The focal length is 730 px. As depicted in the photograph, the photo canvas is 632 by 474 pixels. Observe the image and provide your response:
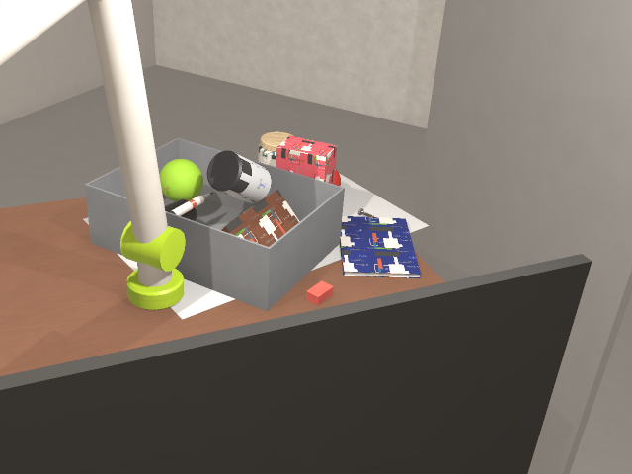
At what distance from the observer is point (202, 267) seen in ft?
3.99

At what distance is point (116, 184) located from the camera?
4.403 ft

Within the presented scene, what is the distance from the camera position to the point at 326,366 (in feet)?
2.83

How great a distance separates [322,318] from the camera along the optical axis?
0.82 m

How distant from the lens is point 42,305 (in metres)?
1.17

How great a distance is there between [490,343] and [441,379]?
0.08 meters

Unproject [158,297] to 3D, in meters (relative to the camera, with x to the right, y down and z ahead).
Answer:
(-0.250, 0.097, 1.157)

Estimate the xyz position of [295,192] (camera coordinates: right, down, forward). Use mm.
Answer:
(-39, -85, 1382)

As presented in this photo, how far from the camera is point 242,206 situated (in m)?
1.46

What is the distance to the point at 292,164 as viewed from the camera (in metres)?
1.37

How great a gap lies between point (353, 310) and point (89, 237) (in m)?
0.69

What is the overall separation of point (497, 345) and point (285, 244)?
1.242 feet

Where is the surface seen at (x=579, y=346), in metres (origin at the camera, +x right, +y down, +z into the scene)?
(0.506, 0.210, 1.389)

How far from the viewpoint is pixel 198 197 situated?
1.35 metres

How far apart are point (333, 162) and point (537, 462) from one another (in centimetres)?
79.3

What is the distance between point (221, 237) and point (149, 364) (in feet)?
1.43

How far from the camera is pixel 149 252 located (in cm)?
112.2
